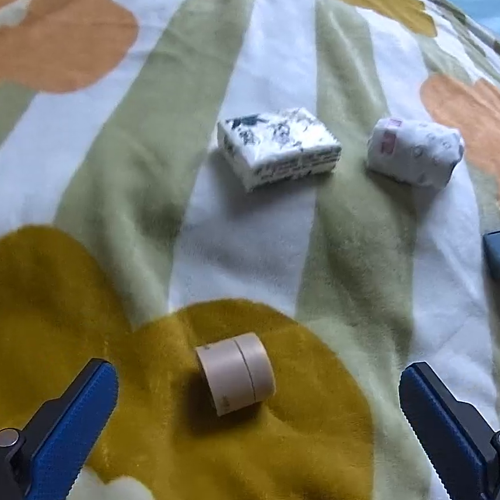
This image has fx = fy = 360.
Estimate the beige tape roll's real width, not how big it looks in the image. [centimeters]
2.9
distance from camera to the blanket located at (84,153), in centimeters?
19.0
Depth estimate for the beige tape roll, please. [centimeters]
14.7
